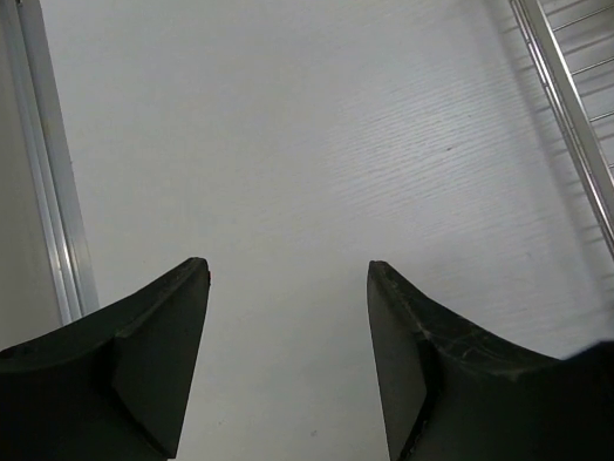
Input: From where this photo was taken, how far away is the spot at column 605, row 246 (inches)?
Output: Approximately 11.1 in.
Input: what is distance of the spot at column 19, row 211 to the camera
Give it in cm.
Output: Roughly 45.2 cm.
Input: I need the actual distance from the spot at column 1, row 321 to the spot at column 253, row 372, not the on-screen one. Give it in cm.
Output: I get 24.3 cm.
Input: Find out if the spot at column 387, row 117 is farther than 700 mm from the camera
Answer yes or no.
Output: No
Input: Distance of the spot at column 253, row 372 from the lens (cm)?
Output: It's about 34.4 cm away.
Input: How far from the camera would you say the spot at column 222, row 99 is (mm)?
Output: I'd say 367 mm.
